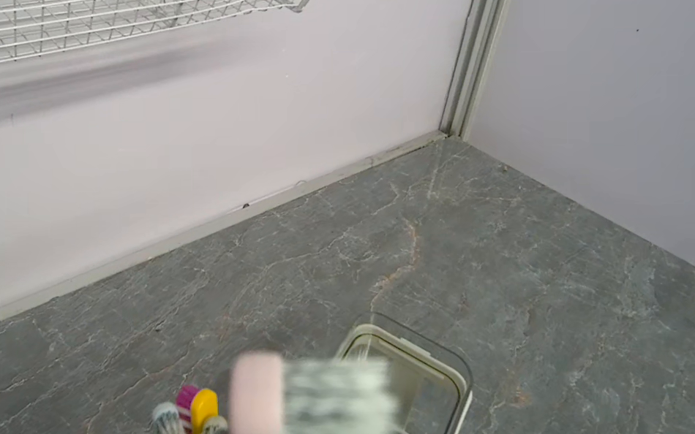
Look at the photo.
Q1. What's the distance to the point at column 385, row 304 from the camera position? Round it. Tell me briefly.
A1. Depth: 51 centimetres.

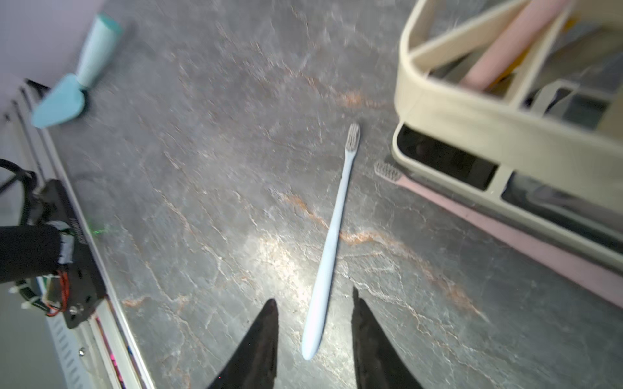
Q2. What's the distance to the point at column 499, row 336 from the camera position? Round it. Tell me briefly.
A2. Depth: 15 centimetres.

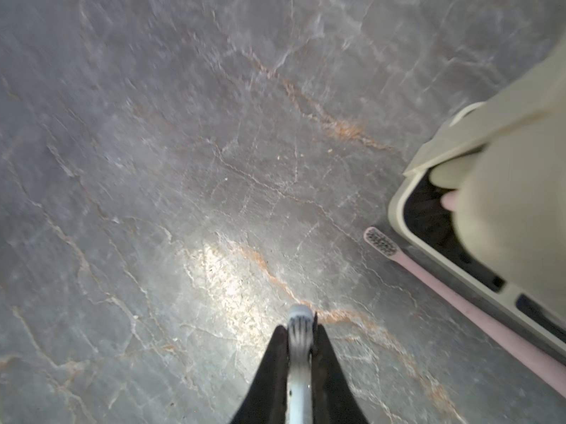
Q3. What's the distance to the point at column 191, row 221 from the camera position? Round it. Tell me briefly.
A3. Depth: 17 centimetres.

